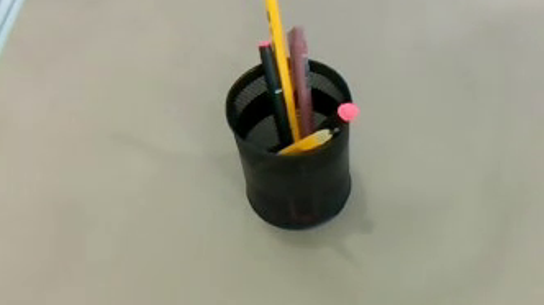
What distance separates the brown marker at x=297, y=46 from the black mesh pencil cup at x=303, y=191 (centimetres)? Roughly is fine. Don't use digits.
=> ten centimetres
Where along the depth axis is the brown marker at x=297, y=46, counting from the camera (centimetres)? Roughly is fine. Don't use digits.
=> thirty-seven centimetres
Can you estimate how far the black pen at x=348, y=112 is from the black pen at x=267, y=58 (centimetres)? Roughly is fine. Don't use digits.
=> seven centimetres
